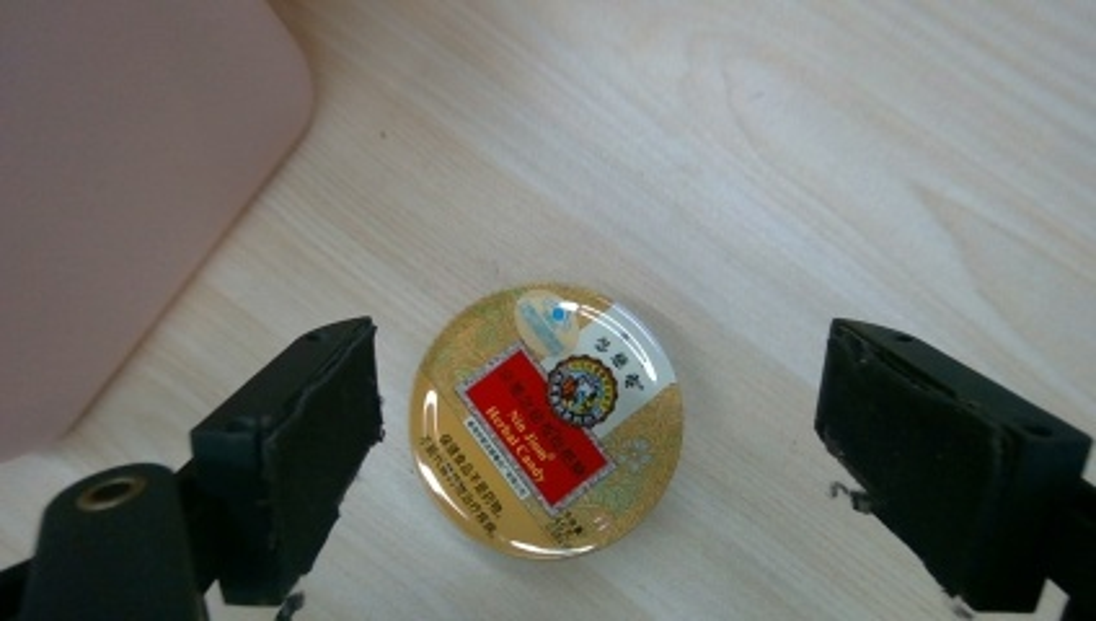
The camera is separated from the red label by 14.1 centimeters.
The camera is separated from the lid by 14.2 centimeters.
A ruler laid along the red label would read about 3.6 centimeters.
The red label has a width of 1.5 centimeters.
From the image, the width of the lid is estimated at 6.8 centimeters.
